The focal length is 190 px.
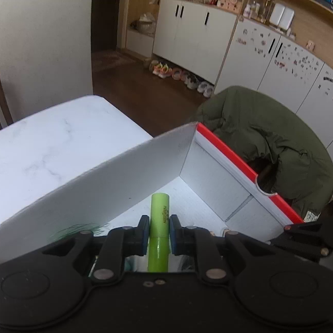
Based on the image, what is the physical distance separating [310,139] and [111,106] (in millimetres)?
546

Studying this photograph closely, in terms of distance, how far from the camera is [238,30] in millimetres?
1278

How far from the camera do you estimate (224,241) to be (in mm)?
93

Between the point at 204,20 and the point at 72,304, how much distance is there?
6.772 feet

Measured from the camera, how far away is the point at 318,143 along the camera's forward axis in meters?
0.424

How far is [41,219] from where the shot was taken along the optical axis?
5.47 inches

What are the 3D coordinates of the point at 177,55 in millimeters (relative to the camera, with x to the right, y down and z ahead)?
(129, -1278, 1928)

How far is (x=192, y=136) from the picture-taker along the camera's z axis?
0.769 feet

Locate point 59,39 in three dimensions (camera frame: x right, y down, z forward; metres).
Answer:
(-0.562, -0.686, 0.729)

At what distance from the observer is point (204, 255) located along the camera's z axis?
0.073m

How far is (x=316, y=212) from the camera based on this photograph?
0.417 meters

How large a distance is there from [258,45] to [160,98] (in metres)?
1.068

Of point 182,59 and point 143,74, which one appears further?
point 143,74

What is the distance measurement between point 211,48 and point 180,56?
0.433 m

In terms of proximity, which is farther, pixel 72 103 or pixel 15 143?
pixel 72 103

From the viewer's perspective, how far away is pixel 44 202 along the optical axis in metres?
0.131

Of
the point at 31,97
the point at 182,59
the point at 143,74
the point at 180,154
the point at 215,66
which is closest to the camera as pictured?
the point at 180,154
